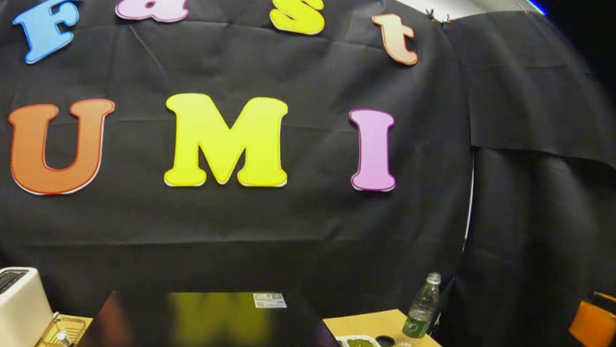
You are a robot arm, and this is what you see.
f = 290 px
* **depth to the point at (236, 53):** 704 mm
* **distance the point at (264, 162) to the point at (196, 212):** 221 mm
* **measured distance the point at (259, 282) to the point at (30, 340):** 587 mm
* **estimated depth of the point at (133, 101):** 586 mm
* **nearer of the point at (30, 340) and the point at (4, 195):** The point at (30, 340)
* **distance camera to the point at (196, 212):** 630 mm
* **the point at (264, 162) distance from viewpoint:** 712 mm
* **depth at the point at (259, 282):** 681 mm
